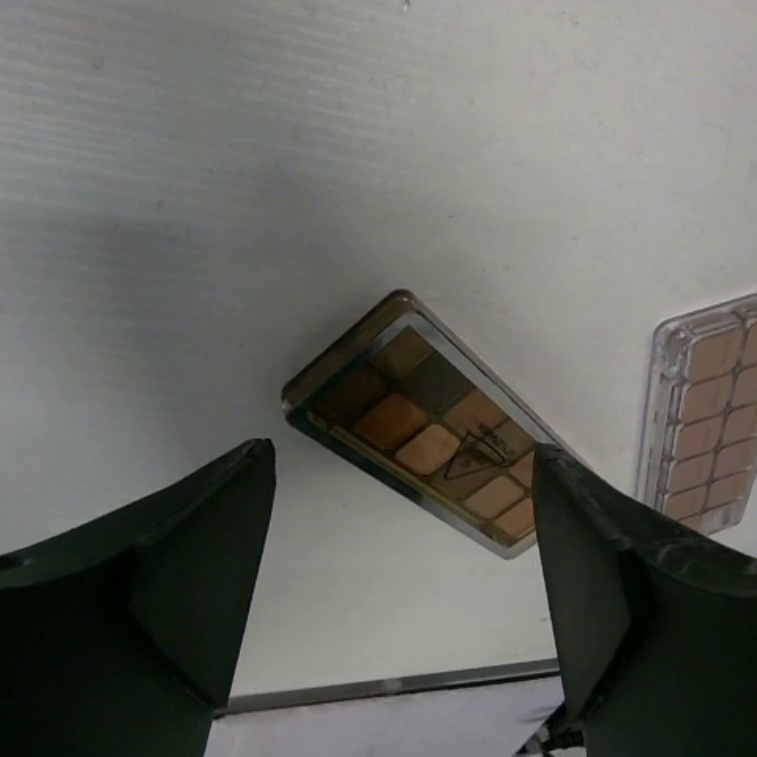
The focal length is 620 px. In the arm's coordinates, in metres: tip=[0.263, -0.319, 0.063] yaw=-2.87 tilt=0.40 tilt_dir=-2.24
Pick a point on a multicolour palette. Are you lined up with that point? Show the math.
Multicolour palette: at (398, 398)
Where the gripper would land: (359, 359)
Gap right in the image ≈ 0.012 m
Gap up in the image ≈ -0.018 m
Image right, in the arm's axes = (cos(yaw), sin(yaw)) = (cos(-2.87), sin(-2.87)) = (-0.963, -0.268)
Image up, in the arm's axes = (-sin(yaw), cos(yaw)) = (0.268, -0.963)
Move = gap right × image right + gap up × image up = 0.012 × (-0.963, -0.268) + (-0.018) × (0.268, -0.963) = (-0.016, 0.014) m
Goal = tip + move = (0.263, -0.319) + (-0.016, 0.014) = (0.247, -0.305) m
Distance to move = √((-0.016)² + 0.014²) = 0.021 m
Lined up (within 0.02 m)? 0.021 ≥ 0.02, so no
